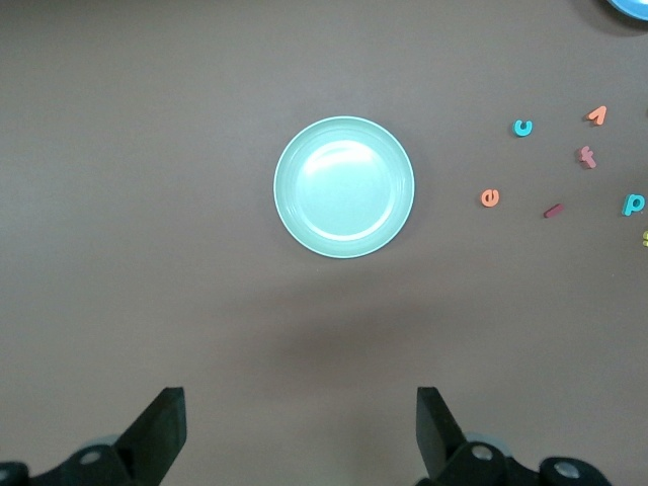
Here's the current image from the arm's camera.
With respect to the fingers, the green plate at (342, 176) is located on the right.
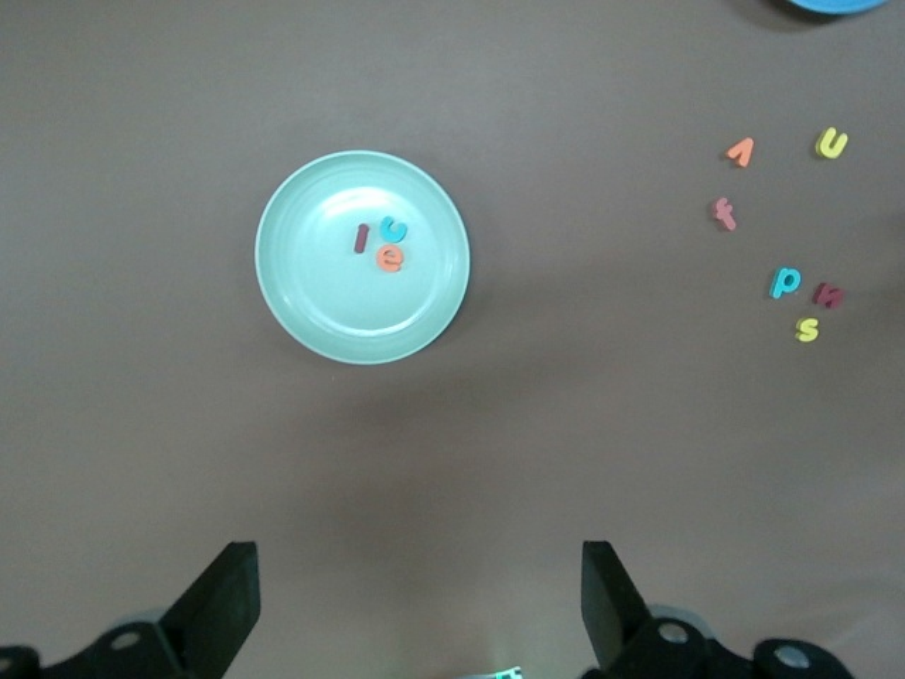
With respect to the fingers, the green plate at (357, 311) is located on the left.
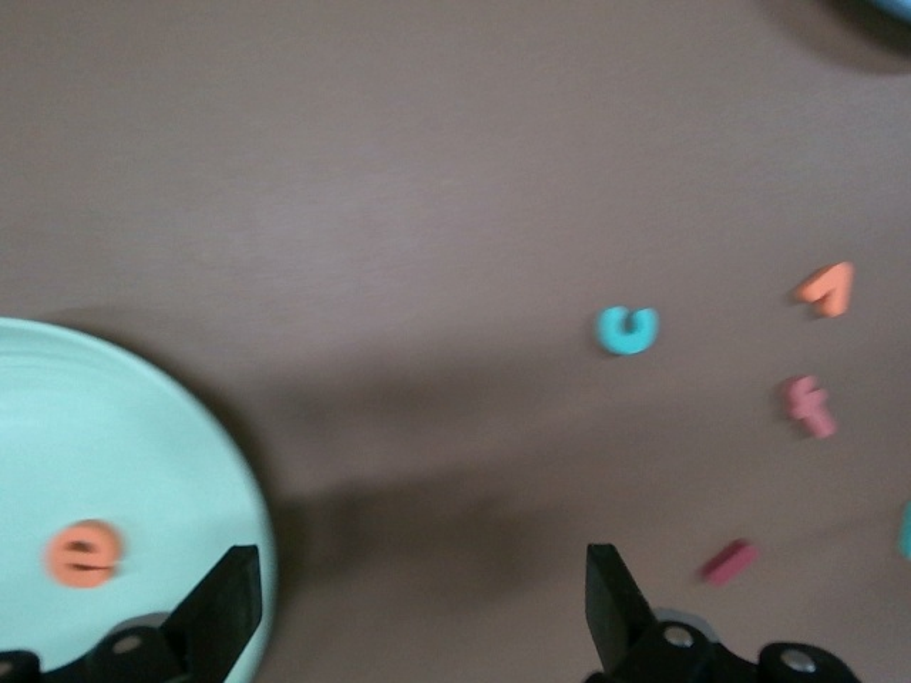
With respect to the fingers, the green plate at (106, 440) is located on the left.
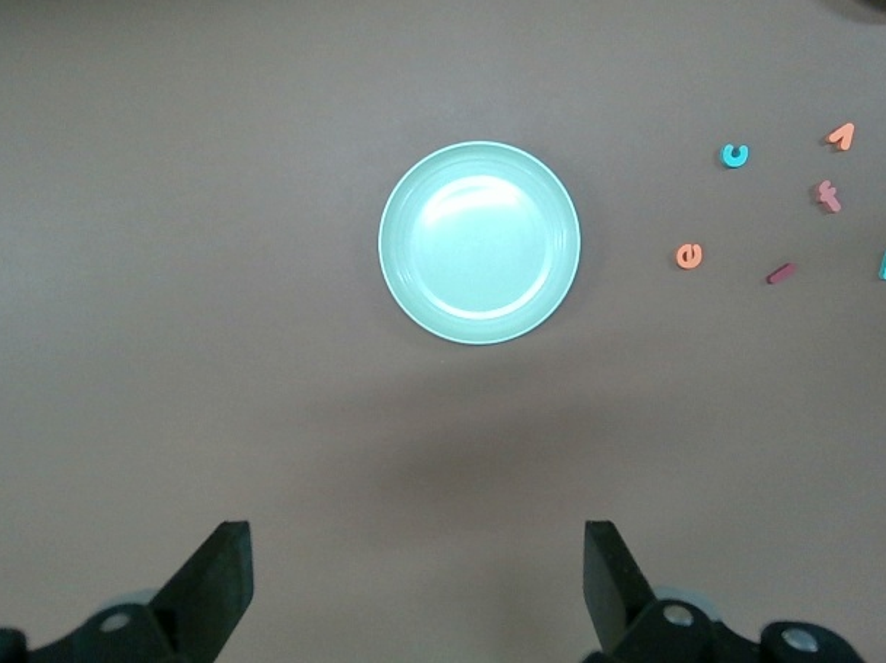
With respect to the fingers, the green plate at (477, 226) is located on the right.
